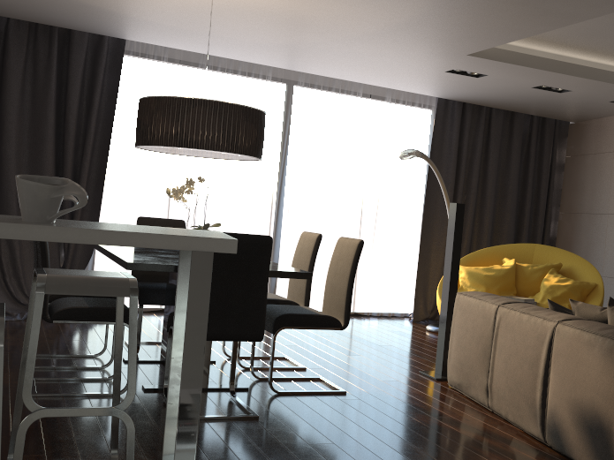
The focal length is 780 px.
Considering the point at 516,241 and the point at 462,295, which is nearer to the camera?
the point at 462,295

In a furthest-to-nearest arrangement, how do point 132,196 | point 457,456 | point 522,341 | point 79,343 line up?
point 132,196 > point 79,343 > point 522,341 > point 457,456

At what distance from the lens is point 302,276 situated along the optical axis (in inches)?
175

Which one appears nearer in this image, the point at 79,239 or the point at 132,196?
the point at 79,239

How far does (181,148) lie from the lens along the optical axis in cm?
460

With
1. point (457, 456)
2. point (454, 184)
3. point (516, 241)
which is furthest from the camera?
point (516, 241)

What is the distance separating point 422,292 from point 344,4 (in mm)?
4268

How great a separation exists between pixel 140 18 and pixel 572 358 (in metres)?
4.19

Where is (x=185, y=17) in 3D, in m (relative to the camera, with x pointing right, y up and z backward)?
(-0.91, 1.61, -5.93)

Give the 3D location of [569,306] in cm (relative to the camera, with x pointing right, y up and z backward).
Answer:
(233, -68, -679)

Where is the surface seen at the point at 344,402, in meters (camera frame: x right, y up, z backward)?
(0.22, -1.02, -4.62)

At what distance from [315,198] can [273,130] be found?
87 centimetres

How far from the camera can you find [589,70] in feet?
22.0

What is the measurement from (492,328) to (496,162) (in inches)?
185

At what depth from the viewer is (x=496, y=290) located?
712 centimetres

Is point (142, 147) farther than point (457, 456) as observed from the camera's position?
Yes

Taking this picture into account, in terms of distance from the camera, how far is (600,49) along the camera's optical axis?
6.40m

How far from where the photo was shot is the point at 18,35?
22.4 ft

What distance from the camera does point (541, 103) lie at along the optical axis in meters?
8.21

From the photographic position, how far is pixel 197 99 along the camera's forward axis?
15.1ft

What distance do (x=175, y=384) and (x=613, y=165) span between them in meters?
6.96

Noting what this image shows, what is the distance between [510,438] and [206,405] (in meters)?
1.65

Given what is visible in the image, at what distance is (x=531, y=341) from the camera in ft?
13.5
